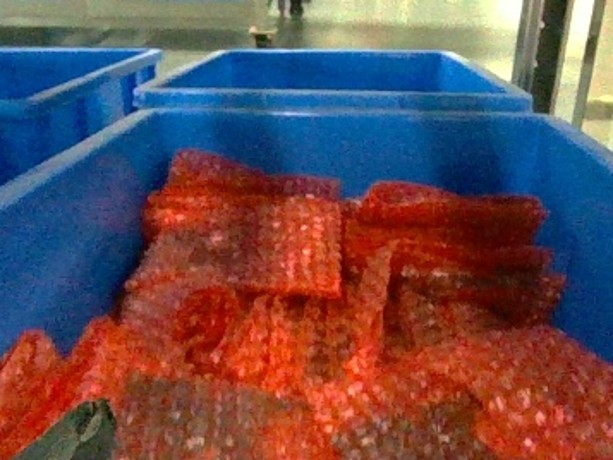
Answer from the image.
The distance between the lens and point x=430, y=278 is 18 inches.
From the lens, point x=131, y=141 is about 20 inches away.
The camera's distance to point x=399, y=78 is greater than its distance to point x=119, y=239 by 22 inches.
Looking at point x=557, y=441 and point x=265, y=275, what sits nearer the lens is point x=557, y=441.
Along the camera's viewing axis, point x=502, y=191 is 23 inches out.
A straight line from point x=265, y=275 to point x=557, y=441 would be 8 inches long.
The estimated distance from point x=430, y=278 to point x=131, y=141 is 9 inches.
